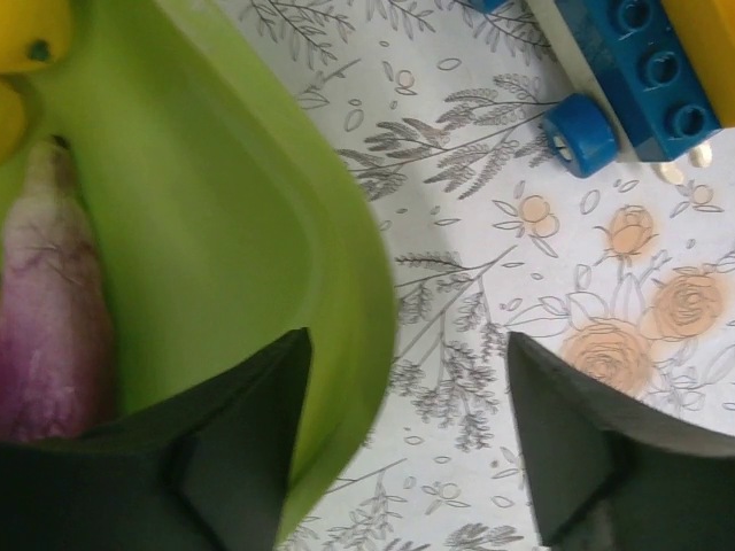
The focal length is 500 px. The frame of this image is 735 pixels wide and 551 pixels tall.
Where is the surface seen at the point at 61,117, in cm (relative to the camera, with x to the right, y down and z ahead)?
(-11.0, -5.7, 18.9)

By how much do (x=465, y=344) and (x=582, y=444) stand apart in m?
0.114

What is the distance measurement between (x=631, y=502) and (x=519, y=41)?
0.157 meters

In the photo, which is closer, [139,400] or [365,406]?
[365,406]

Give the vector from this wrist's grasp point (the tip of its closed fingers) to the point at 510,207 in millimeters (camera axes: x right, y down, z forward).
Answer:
(42, -46, 34)

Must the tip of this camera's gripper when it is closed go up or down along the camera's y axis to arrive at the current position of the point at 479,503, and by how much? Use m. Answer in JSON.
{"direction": "down", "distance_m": 0.079}

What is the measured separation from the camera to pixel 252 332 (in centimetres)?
20.1

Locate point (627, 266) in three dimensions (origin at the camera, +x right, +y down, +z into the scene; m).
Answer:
(0.101, -0.003, 0.183)

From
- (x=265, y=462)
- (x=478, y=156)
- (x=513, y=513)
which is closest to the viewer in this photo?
(x=265, y=462)

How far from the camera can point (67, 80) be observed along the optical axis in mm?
186

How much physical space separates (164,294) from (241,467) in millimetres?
123

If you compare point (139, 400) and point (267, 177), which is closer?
point (267, 177)

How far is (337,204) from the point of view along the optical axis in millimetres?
108

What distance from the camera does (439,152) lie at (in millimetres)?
181

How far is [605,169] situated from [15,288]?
0.208 metres

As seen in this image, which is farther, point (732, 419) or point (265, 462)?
point (732, 419)

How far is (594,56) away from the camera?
13.8 cm

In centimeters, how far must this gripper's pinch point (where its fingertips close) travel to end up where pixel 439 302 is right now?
4.8

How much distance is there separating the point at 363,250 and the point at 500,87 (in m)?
0.101

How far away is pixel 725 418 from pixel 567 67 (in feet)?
0.518

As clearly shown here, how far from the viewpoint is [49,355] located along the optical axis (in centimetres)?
17.1

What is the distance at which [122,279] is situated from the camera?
0.201 metres

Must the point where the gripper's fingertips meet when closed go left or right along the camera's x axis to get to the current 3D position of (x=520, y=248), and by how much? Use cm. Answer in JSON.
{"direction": "right", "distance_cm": 4.7}

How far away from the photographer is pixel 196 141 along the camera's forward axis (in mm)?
187

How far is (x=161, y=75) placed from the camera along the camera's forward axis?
0.183 m

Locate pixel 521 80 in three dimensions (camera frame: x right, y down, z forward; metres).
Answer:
(0.056, -0.070, 0.172)

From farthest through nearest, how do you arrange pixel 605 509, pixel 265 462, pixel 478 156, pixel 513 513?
pixel 513 513 → pixel 478 156 → pixel 265 462 → pixel 605 509
